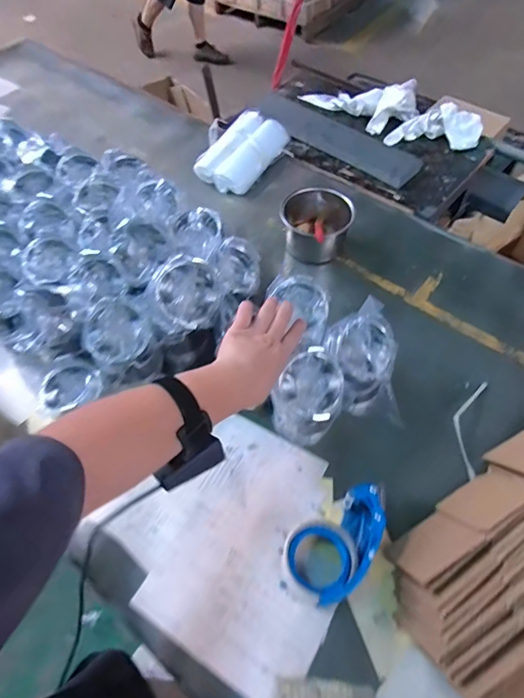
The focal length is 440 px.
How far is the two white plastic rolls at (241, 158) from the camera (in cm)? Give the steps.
Edges: (275, 120), (215, 187)
True size ~ 20.4 cm
Size in pixels = sqrt((275 - 215)**2 + (187 - 120)**2) = 90 px
Depth = focal length * true size / size in pixels = 440 * 20.4 / 90 = 99.7 cm
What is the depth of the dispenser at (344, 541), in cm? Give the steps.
Edges: (290, 578), (384, 510)
True size ~ 14.3 cm
Size in pixels = sqrt((384 - 290)**2 + (578 - 510)**2) = 116 px
Depth = focal length * true size / size in pixels = 440 * 14.3 / 116 = 54.2 cm
